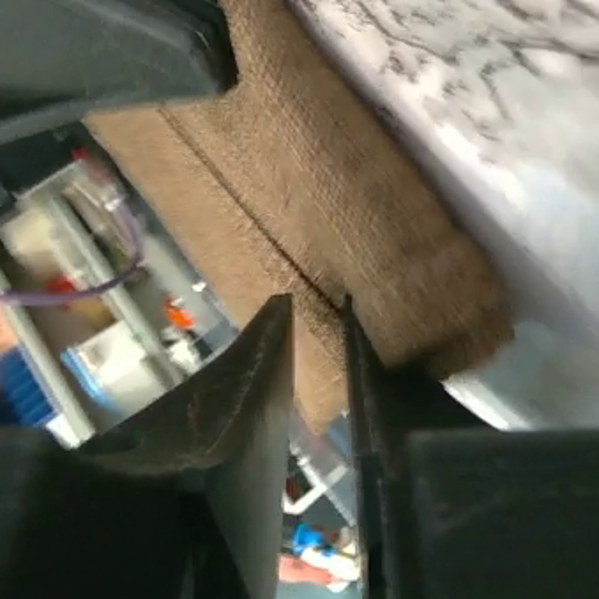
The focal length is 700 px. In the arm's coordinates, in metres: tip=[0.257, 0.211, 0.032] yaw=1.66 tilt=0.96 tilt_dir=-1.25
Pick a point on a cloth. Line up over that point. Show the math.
Cloth: pixel (278, 179)
Where the gripper would land: (319, 309)
Error right in the picture ~ -0.008 m
Error up in the picture ~ 0.041 m
Picture right, in the arm's axes = (cos(yaw), sin(yaw)) = (cos(1.66), sin(1.66)) = (-0.089, 0.996)
Picture up, in the arm's axes = (-sin(yaw), cos(yaw)) = (-0.996, -0.089)
Move = error right * picture right + error up * picture up = -0.008 * (-0.089, 0.996) + 0.041 * (-0.996, -0.089) = (-0.040, -0.012) m
Goal = tip + move = (0.257, 0.211) + (-0.040, -0.012) = (0.217, 0.199) m
Length of the move = sqrt((-0.040)**2 + (-0.012)**2) = 0.042 m
Lined up before the move (within 0.02 m)? 0.042 >= 0.02, so no
